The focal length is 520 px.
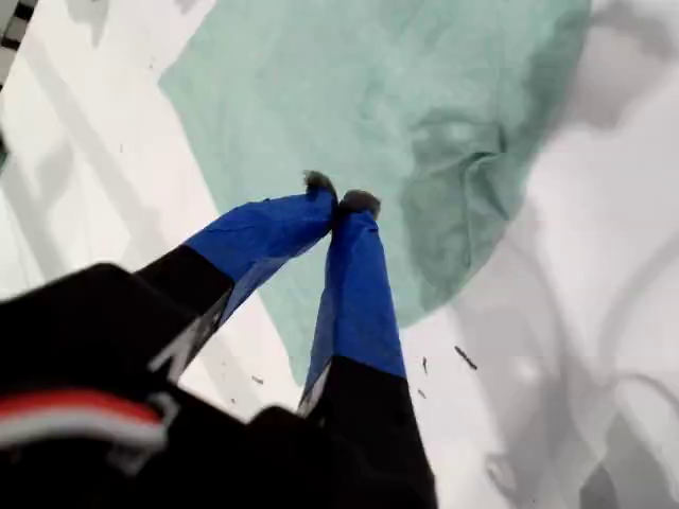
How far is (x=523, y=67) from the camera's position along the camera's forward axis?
0.938ft

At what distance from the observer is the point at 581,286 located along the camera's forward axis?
11.19 inches

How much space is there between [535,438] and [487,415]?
0.092ft

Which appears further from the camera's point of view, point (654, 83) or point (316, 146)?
point (316, 146)

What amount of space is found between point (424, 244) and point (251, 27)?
228 mm

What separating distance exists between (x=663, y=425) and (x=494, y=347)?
0.09 meters

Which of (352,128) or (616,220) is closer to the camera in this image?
(616,220)

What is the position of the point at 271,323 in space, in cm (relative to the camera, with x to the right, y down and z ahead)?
(-5.2, 5.5, 41.2)

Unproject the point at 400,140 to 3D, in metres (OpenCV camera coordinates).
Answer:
(0.042, -0.075, 0.340)

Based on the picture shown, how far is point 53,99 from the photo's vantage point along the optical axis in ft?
1.97

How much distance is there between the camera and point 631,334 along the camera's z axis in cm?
27.1

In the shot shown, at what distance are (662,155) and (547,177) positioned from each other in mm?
54

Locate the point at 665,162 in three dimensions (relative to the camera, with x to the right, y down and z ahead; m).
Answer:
(0.163, -0.046, 0.260)

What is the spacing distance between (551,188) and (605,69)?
0.07 metres

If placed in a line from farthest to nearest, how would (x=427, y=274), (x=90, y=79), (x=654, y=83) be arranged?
1. (x=90, y=79)
2. (x=427, y=274)
3. (x=654, y=83)

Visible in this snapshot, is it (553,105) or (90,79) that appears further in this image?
(90,79)

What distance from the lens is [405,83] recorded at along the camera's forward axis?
0.33 m

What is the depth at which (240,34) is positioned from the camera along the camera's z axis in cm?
42.2

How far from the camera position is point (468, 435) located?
31.7 cm

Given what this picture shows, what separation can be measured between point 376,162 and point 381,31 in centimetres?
8.5

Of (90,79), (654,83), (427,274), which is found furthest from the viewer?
(90,79)

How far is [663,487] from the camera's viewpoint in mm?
260

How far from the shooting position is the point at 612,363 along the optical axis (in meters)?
0.28
